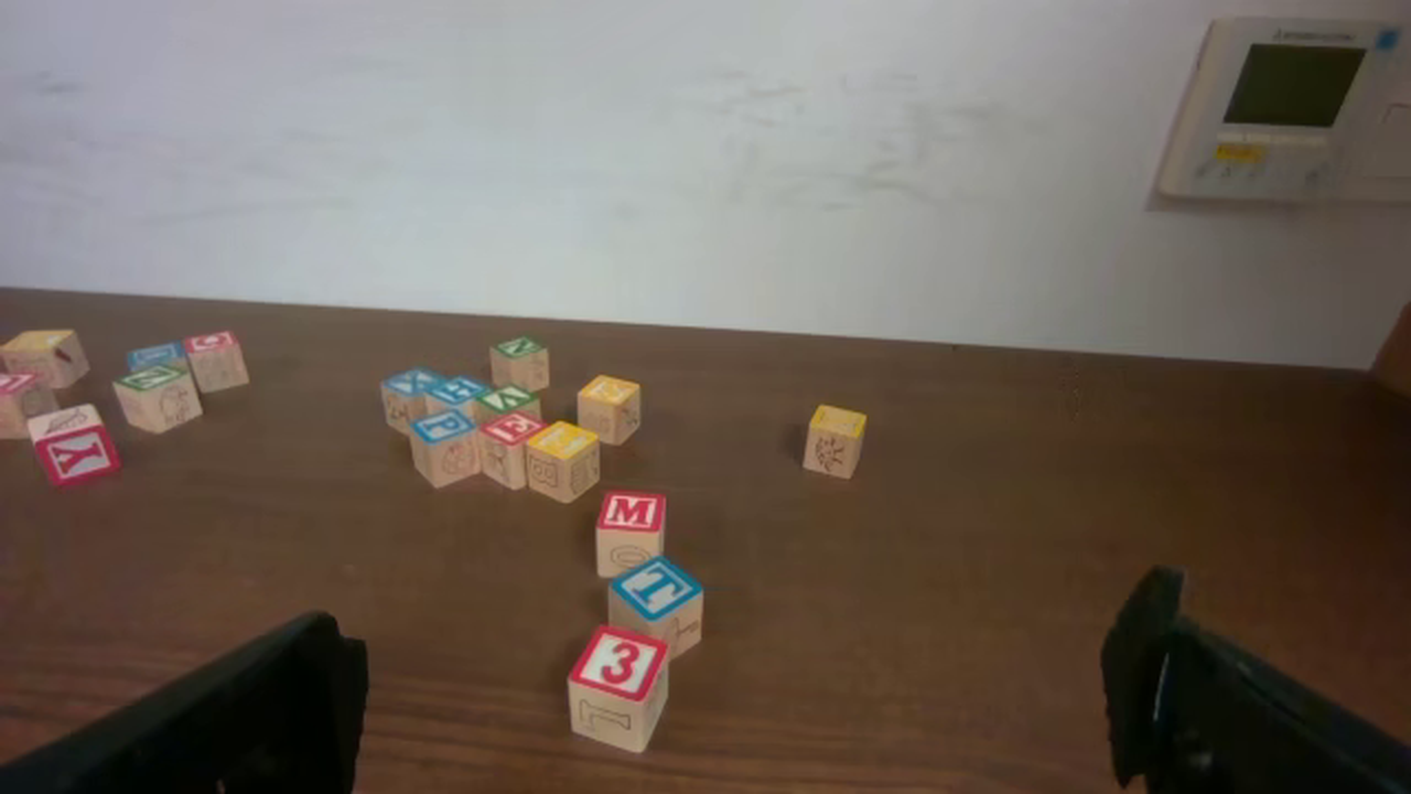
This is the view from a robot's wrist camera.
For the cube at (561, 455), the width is 39mm.
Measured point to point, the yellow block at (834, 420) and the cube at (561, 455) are 167mm apart.
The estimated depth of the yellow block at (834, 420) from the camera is 442mm.
